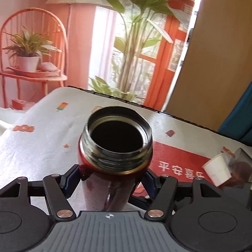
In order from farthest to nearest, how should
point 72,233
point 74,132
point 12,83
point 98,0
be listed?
1. point 12,83
2. point 98,0
3. point 74,132
4. point 72,233

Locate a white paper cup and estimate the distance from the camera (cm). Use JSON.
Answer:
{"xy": [217, 169], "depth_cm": 31.2}

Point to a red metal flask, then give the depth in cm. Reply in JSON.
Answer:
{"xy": [112, 177], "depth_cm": 9.9}

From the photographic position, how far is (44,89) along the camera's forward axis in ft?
2.289

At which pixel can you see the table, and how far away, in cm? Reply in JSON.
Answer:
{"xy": [30, 148], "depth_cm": 29.1}

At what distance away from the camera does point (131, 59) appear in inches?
24.00

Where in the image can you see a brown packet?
(244,169)

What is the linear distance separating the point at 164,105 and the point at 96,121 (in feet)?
2.213

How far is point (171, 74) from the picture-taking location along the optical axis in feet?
2.117

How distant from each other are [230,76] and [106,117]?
0.594 meters

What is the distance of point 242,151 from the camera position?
35.6 cm

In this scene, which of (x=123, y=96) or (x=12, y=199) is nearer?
(x=12, y=199)

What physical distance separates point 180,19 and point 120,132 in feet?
2.011

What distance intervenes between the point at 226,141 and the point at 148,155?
52.8 centimetres

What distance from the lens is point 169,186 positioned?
3.47 inches

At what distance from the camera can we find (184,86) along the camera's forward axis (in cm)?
64.4

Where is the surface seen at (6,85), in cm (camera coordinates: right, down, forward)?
(-68.8, -24.7, 67.5)

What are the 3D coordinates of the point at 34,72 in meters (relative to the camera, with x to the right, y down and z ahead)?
(-0.445, -0.272, 0.636)

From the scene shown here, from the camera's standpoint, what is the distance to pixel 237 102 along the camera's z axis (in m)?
0.445

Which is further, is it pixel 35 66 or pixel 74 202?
pixel 35 66

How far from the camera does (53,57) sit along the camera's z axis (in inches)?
23.69
